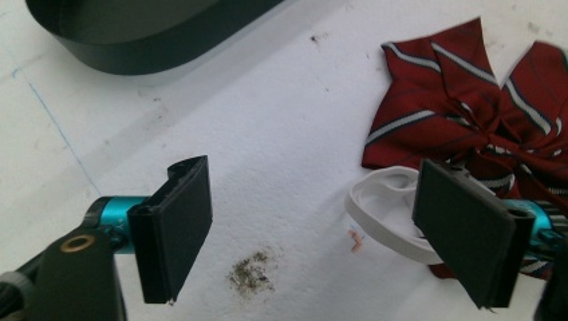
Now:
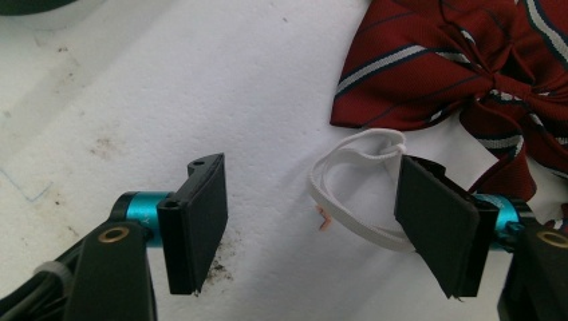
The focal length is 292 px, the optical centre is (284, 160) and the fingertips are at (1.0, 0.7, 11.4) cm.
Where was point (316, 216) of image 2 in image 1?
[349, 239]
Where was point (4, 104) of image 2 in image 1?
[106, 135]
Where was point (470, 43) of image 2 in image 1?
[469, 112]
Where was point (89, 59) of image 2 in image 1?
[175, 107]
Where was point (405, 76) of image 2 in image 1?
[420, 132]
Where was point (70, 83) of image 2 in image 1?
[158, 123]
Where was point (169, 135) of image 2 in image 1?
[231, 167]
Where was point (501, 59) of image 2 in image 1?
[494, 125]
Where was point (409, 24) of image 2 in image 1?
[421, 96]
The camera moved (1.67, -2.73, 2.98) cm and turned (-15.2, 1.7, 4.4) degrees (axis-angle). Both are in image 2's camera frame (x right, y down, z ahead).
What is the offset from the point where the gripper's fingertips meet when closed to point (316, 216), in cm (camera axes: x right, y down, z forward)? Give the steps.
Match in image 1: (349, 239)
Lens distortion: small
Without the rotation = (349, 239) rotated by (15.2, -1.7, -4.4) degrees = (341, 155)
Disparity in y = 155 − 216 = -61 px
Pixels from centre = 155 − 160 = -5 px
Depth = (focal length × move down − pixels from centre × move ahead) ÷ disparity = (292 × (-2.73) − (-5) × 2.98) ÷ (-61) = (-797.16 − (-14.9)) ÷ (-61) = -782.26 ÷ (-61) = 12.8 cm
Right of the camera = (x − centre x) × depth ÷ focal length = (316 − 284) × 12.8 ÷ 292 = 1.4 cm
Down from the camera = (y − centre y) × depth ÷ focal length = (216 − 160) × 12.8 ÷ 292 = 2.5 cm
Offset = (right, down, depth) − fingertips = (1.4, 2.5, 12.8) − (1.0, 0.7, 11.4) = (0.4, 1.8, 1.4) cm
Between the fingers? no
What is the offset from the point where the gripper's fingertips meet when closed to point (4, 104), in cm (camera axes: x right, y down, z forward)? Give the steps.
Match in image 1: (106, 135)
Lens distortion: small
Without the rotation = (106, 135) rotated by (15.2, -1.7, -4.4) degrees = (79, 68)
Disparity in x = 79 − 4 = 75 px
Pixels from centre = 79 − 284 = -205 px
Depth = (focal length × move right − pixels from centre × move ahead) ÷ disparity = (292 × 1.67 − (-205) × 2.98) ÷ 75 = (487.64 − (-610.9)) ÷ 75 = 1098.54 ÷ 75 = 14.6 cm
Right of the camera = (x − centre x) × depth ÷ focal length = (4 − 284) × 14.6 ÷ 292 = -14.0 cm
Down from the camera = (y − centre y) × depth ÷ focal length = (104 − 160) × 14.6 ÷ 292 = -2.8 cm
Offset = (right, down, depth) − fingertips = (-14.0, -2.8, 14.6) − (1.0, 0.7, 11.4) = (-15.0, -3.5, 3.2) cm
Between the fingers? no
